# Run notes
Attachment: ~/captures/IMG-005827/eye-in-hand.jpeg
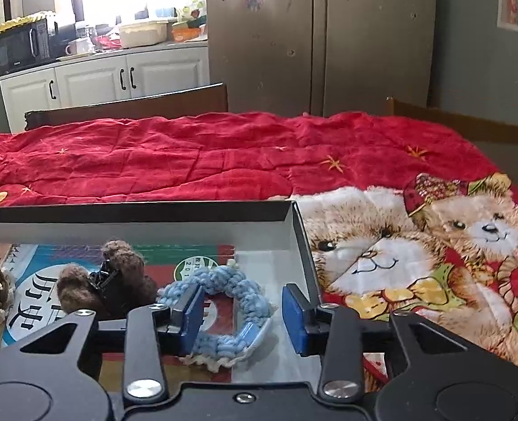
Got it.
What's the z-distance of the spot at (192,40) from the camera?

1.508 metres

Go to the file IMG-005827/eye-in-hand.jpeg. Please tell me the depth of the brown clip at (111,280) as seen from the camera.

0.152 metres

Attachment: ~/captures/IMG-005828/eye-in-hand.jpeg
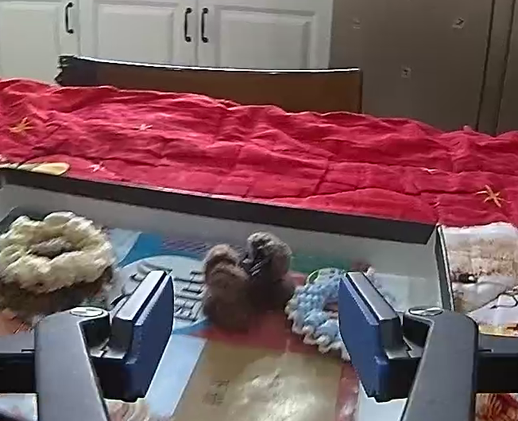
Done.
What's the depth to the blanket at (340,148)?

0.574 metres

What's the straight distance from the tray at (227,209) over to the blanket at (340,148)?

0.214 metres

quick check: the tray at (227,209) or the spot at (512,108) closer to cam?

the tray at (227,209)

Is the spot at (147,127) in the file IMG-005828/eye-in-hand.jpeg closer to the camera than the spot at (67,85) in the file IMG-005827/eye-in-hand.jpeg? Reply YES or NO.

YES

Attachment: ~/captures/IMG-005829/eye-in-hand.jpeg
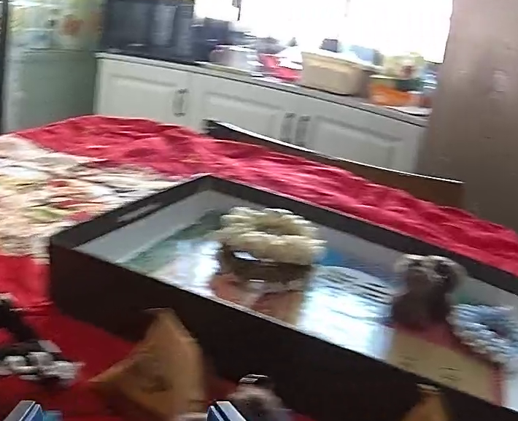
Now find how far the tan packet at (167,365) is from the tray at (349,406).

0.091 metres

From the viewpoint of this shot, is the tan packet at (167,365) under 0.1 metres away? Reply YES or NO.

NO

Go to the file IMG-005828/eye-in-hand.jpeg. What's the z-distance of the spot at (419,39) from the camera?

1.355 metres

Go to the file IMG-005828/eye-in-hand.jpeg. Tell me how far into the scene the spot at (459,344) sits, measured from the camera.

0.086 metres

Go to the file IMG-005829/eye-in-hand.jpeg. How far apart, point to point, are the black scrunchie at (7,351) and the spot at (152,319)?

0.088 metres

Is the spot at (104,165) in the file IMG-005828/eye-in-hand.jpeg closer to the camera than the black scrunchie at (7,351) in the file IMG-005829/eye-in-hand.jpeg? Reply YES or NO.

NO

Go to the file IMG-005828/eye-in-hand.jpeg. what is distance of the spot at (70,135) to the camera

0.572 metres

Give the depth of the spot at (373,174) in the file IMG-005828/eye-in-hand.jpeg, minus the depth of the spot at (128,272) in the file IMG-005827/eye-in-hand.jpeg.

0.364 metres

